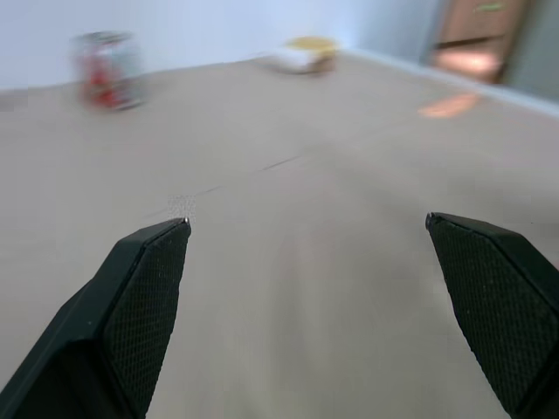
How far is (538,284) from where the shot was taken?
0.203ft

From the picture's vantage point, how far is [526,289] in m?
0.06

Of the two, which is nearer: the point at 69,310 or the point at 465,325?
the point at 69,310

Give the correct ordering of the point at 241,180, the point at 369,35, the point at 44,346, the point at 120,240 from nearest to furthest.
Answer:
the point at 44,346, the point at 120,240, the point at 241,180, the point at 369,35

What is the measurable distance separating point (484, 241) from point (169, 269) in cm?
7.3

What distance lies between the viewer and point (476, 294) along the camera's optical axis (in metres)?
0.08

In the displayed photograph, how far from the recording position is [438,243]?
0.316 ft

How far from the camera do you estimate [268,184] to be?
35.3 cm

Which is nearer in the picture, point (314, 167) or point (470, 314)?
point (470, 314)

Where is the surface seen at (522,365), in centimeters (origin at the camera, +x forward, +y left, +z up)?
(6.3, -4.5, -2.9)

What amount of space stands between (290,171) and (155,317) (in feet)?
1.03

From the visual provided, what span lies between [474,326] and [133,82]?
523mm

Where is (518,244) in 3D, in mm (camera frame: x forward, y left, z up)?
(72, -50, -7)

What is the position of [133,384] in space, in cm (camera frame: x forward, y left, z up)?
(6.4, 2.7, -3.3)

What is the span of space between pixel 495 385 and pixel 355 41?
0.95m

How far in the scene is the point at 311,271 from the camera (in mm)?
254

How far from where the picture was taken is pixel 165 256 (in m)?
0.08

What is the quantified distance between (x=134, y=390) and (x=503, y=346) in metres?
0.07

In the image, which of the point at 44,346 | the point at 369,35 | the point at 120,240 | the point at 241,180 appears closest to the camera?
the point at 44,346

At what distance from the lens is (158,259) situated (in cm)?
7.6

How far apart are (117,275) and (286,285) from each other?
0.18 metres

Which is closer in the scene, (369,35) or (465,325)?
(465,325)

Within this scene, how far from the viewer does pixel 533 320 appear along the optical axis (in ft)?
0.20
